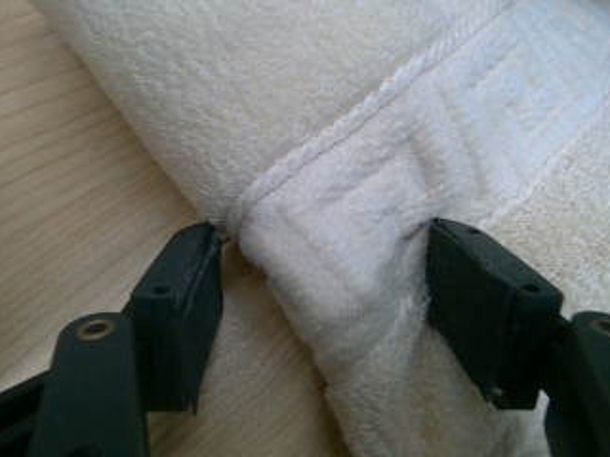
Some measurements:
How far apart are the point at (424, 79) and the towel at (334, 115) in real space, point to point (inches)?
I'd say 1.1 inches.

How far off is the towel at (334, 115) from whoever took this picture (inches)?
Approximately 3.7 inches.

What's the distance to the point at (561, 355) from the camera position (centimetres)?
It's about 6.8 centimetres away.

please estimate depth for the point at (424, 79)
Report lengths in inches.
Depth: 4.2 inches.

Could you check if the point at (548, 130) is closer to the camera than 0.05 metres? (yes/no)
no

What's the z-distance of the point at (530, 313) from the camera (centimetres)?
Approximately 7.0 centimetres.

